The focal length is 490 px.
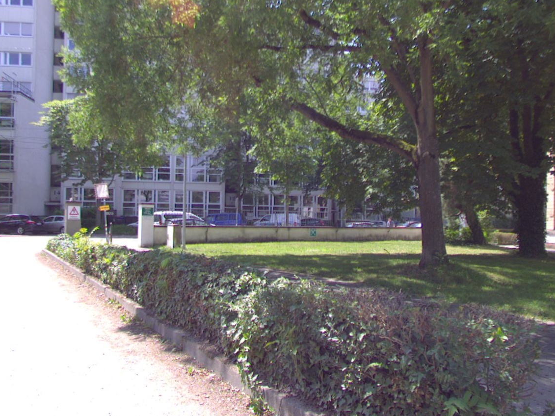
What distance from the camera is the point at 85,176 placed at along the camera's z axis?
1580 inches

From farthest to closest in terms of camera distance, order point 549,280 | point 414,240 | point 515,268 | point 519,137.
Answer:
point 414,240
point 519,137
point 515,268
point 549,280

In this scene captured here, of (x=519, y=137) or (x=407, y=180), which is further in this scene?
(x=519, y=137)

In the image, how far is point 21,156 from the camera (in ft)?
141

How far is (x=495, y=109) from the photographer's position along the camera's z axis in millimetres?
14891

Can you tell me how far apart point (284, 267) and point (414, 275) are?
11.0 ft

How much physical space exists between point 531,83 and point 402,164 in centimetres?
423

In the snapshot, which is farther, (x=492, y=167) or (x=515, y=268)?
(x=492, y=167)

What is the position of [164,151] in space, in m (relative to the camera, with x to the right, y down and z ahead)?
(-3.69, -1.79, 15.74)

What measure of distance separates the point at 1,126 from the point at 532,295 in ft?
151

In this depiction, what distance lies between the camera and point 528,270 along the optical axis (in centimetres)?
1164

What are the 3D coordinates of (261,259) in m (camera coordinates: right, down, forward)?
(-0.48, 1.49, 14.57)

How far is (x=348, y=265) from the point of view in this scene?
41.1 feet

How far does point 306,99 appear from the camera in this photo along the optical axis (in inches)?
509

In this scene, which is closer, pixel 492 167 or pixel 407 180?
pixel 407 180

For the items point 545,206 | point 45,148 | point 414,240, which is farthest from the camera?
point 45,148

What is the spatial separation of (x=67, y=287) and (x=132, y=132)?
324cm

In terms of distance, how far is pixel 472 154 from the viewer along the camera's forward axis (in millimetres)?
14350

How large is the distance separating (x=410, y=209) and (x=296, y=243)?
10808 millimetres

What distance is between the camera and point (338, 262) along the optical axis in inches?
528

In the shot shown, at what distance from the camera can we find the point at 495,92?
13.7 m

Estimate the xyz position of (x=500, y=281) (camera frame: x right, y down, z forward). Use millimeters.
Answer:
(4352, 1400, 9749)

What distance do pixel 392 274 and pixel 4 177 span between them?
41.7m
